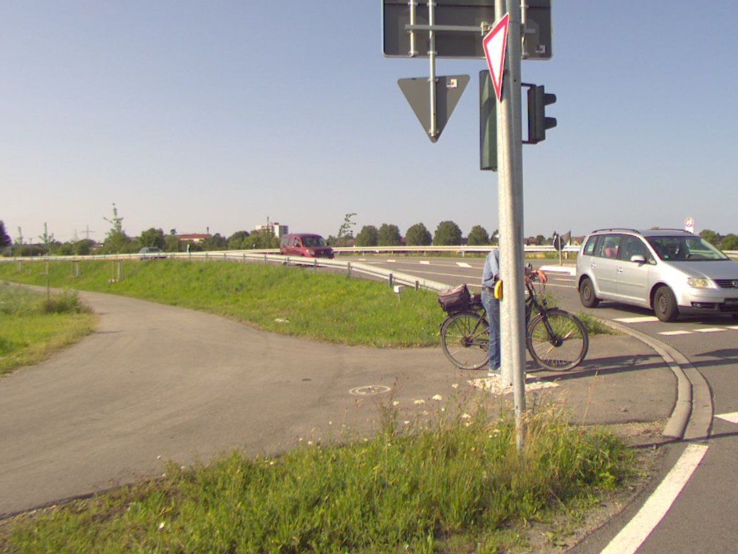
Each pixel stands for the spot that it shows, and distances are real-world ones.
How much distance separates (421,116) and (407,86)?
366mm

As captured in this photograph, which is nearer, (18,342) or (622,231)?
(18,342)

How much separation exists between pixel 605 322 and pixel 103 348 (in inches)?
347

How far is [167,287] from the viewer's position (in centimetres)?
4084

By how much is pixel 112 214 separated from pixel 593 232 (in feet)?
155

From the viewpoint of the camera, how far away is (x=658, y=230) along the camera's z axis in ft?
42.9

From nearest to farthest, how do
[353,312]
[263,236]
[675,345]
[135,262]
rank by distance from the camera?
[675,345] < [353,312] < [135,262] < [263,236]

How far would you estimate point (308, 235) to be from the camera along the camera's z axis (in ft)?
121

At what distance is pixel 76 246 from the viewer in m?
65.3

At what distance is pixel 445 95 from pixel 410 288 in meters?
11.6

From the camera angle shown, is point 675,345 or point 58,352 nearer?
point 675,345

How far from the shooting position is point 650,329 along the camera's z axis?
10458mm

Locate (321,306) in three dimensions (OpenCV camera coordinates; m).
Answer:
(-1.41, 0.86, 19.82)

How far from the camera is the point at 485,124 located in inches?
288

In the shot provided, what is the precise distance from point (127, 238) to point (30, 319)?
3584 centimetres

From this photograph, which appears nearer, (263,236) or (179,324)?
(179,324)

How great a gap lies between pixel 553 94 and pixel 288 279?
70.0ft

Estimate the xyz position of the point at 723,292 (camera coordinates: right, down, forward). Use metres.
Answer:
(5.91, 0.25, 10.80)

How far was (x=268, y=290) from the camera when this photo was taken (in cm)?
2799

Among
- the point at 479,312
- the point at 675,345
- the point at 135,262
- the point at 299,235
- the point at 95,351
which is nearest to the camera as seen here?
the point at 479,312

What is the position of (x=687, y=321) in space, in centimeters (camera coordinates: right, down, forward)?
(553, 73, 1130)

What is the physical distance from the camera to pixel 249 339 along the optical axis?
12039mm

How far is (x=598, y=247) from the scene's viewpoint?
14.0 m
